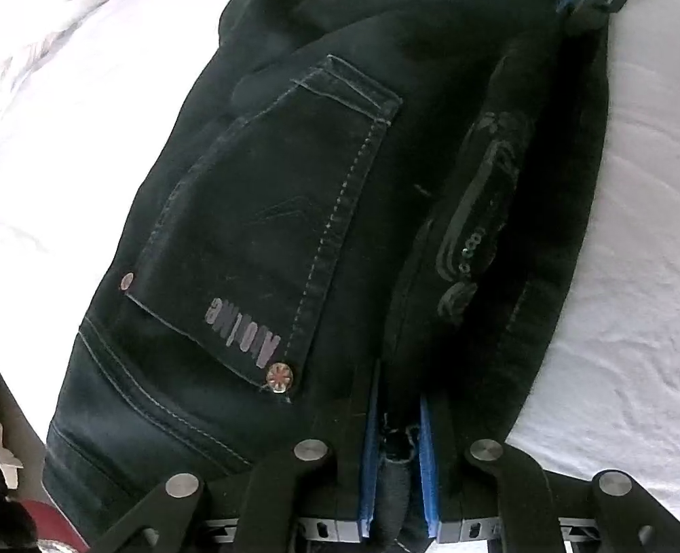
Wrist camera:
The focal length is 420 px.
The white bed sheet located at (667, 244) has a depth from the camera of 132 millimeters.
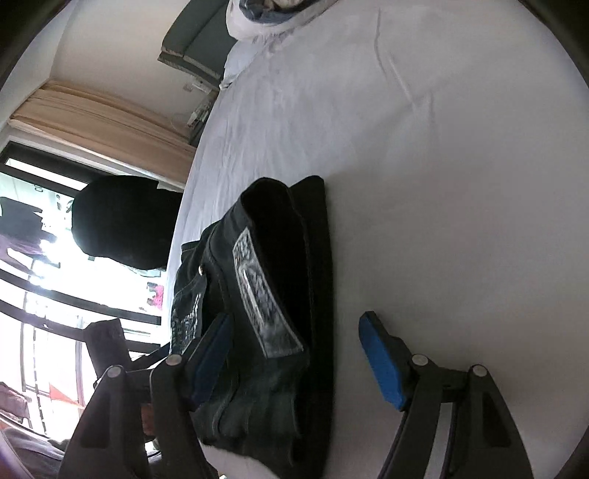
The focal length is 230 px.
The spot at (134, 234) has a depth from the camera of 946 millimeters.
